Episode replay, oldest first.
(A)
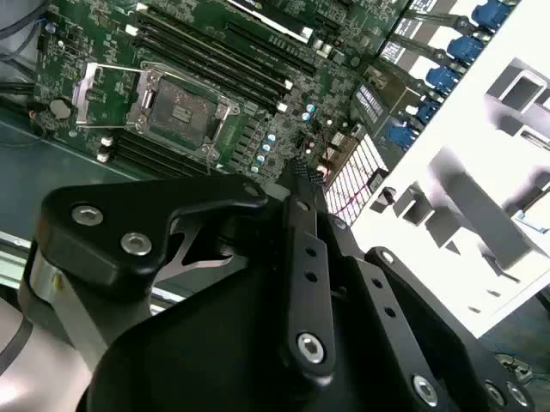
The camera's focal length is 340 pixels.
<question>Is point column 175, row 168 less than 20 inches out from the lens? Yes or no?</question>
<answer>yes</answer>
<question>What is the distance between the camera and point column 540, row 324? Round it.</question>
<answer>67 inches</answer>
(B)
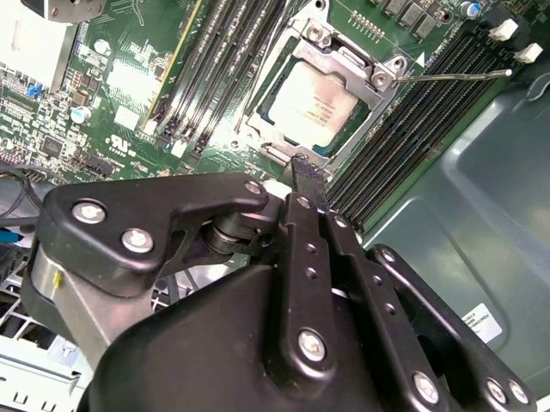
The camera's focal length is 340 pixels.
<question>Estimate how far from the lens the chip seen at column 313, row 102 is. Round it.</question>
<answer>8 inches</answer>
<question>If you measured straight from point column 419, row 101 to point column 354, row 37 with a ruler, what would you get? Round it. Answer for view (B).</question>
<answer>2 inches</answer>
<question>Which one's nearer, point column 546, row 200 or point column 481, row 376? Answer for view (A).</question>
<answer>point column 481, row 376</answer>
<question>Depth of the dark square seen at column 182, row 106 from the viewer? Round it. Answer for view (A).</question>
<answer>13 inches</answer>
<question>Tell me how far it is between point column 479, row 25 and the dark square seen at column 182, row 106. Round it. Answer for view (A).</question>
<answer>10 inches</answer>
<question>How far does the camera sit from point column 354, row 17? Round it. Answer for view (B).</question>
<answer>7 inches</answer>
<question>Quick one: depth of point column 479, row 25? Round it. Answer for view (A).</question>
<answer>8 inches</answer>
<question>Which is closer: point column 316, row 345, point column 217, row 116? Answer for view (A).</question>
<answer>point column 316, row 345</answer>
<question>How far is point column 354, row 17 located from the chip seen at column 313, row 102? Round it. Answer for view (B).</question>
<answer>2 inches</answer>
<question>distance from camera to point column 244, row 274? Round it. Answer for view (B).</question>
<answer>3 inches</answer>
